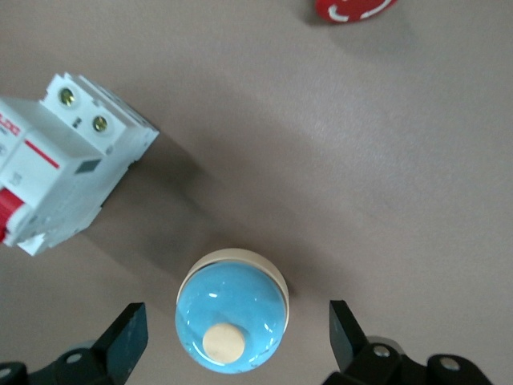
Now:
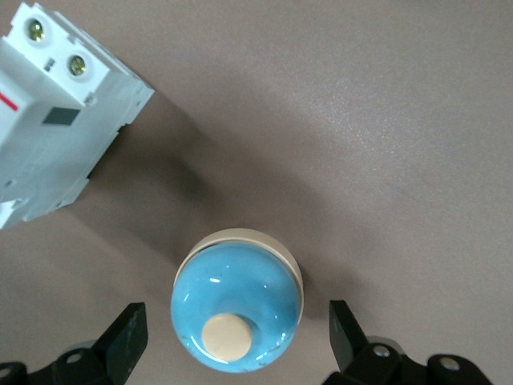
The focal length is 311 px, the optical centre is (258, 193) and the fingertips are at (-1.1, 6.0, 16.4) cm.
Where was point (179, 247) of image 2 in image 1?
[182, 265]
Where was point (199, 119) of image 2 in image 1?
[197, 154]
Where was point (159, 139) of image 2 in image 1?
[162, 171]
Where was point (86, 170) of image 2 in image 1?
[100, 201]
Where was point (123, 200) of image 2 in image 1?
[130, 224]
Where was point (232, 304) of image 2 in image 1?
[228, 315]
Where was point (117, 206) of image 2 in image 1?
[125, 230]
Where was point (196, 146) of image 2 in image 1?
[195, 177]
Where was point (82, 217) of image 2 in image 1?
[95, 240]
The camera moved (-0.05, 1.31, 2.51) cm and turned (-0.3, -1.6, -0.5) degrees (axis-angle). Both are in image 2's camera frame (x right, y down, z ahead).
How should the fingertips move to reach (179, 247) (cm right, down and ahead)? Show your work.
In image 1: (182, 265)
Lens distortion: small
Without the rotation = (182, 265) rotated by (0.3, 1.6, 0.5) degrees = (191, 262)
Shift in y = 262 − 247 = 15 px
Pixels from centre = 262 − 193 = 69 px
Depth = (focal length × move down − pixels from centre × move ahead) / shift = (311 × 1.31 − 69 × 2.51) / 15 = (407.41 − 173.19) / 15 = 234.22 / 15 = 15.6 cm
Right of the camera = (x − centre x) × depth / focal length = (179 − 258) × 15.6 / 311 = -4.0 cm
Down from the camera = (y − centre y) × depth / focal length = (247 − 193) × 15.6 / 311 = 2.7 cm
From the fingertips = (right, down, depth) − fingertips = (-4.0, 2.7, 15.6) − (-1.1, 6.0, 16.4) = (-2.9, -3.3, -0.8) cm
Would the fingertips close on that exact spot? no
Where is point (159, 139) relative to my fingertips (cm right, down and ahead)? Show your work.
In image 1: (162, 171)
Lens distortion: small
Without the rotation = (162, 171) rotated by (0.3, 1.6, 0.5) degrees = (172, 169)
Shift in y = 169 − 139 = 30 px
Pixels from centre = 169 − 193 = -24 px
Depth = (focal length × move down − pixels from centre × move ahead) / shift = (311 × 1.31 − (-24) × 2.51) / 30 = (407.41 − (-60.24)) / 30 = 467.65 / 30 = 15.6 cm
Right of the camera = (x − centre x) × depth / focal length = (159 − 258) × 15.6 / 311 = -5.0 cm
Down from the camera = (y − centre y) × depth / focal length = (139 − 193) × 15.6 / 311 = -2.7 cm
From the fingertips = (right, down, depth) − fingertips = (-5.0, -2.7, 15.6) − (-1.1, 6.0, 16.4) = (-3.9, -8.7, -0.8) cm
Would the fingertips close on that exact spot? no
